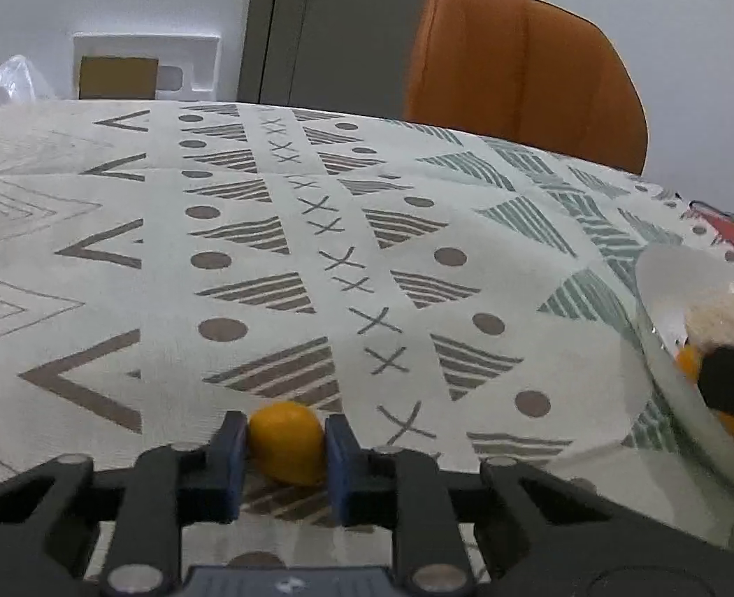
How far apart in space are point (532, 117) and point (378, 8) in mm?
938

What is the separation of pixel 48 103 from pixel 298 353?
0.333 meters

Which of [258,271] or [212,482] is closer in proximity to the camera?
[212,482]

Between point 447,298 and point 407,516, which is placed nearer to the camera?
point 407,516

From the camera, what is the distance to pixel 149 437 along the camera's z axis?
0.501ft

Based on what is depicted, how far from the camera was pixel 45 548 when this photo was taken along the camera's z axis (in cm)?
5.7

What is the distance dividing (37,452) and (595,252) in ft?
1.121

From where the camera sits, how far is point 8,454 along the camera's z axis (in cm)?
12.8

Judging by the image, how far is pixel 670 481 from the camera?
0.193 m

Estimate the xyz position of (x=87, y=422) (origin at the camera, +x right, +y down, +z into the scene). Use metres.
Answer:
(-0.089, 0.041, 0.147)

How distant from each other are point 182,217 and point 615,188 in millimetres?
417

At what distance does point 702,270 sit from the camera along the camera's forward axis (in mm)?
302

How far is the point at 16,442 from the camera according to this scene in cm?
13.2

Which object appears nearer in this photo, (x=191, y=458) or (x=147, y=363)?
(x=191, y=458)

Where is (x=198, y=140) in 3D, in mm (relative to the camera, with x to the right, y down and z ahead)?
(-113, -109, 331)

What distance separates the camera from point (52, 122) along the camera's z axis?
319 millimetres

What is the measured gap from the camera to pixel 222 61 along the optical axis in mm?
1433

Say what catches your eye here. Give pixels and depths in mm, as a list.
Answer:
- white bowl (665, 284): 282 mm
